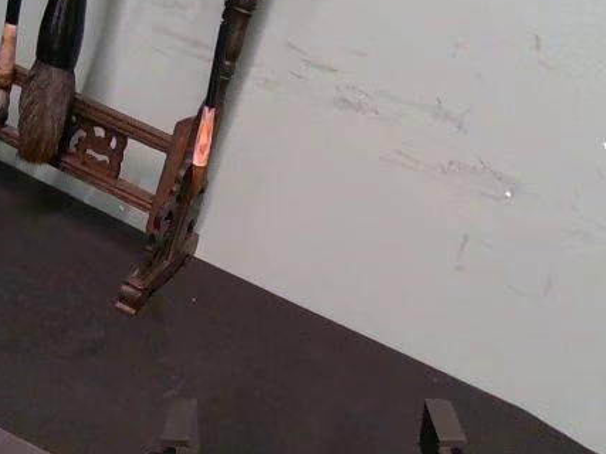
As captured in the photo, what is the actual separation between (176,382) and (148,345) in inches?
1.29

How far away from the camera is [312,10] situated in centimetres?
36.3

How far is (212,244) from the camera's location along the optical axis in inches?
17.36

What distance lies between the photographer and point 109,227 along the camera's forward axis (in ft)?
1.434

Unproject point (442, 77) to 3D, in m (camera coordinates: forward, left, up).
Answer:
(0.357, -0.088, 0.094)

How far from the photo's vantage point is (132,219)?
0.453m

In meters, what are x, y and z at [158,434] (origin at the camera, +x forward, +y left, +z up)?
(0.284, 0.075, -0.108)

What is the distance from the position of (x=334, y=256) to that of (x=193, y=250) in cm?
11.3

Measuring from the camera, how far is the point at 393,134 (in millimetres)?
377

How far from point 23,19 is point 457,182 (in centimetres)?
34.6

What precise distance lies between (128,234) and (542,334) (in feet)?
1.043

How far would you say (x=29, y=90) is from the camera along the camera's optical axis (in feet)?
1.118

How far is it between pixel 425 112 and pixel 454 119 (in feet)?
0.064

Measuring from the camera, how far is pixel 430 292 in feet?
1.339

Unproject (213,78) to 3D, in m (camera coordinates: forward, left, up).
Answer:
(0.331, 0.053, 0.088)

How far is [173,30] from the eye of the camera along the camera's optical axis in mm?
394

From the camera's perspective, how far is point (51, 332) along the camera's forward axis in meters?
0.319

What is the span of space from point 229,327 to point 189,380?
6.4 cm
